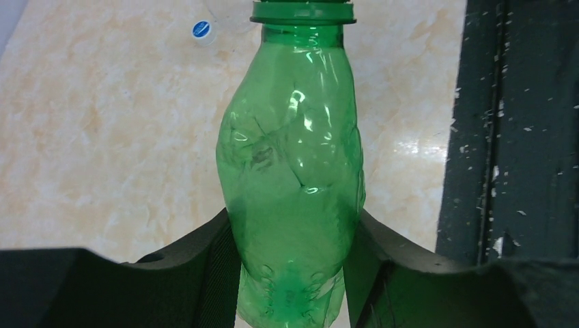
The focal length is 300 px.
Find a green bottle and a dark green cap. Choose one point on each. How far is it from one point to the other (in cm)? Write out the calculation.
Green bottle: at (290, 147), depth ≈ 9.1 cm
Dark green cap: at (270, 13), depth ≈ 8.4 cm
Offset across the image ≈ 3.8 cm
Depth offset = 9.1 - 8.4 = 0.7 cm
Distance = √(offset across the image² + depth offset²) = √(3.8² + 0.7²) = 3.9 cm
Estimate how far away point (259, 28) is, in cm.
37.7
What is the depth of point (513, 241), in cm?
24.8
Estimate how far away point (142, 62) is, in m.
0.414
